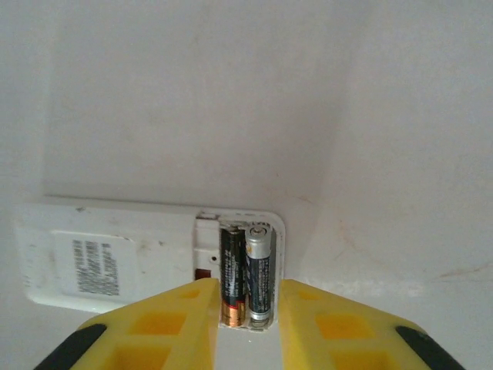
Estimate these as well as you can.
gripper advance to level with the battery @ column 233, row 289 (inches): 0.9
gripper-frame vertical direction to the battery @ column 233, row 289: down
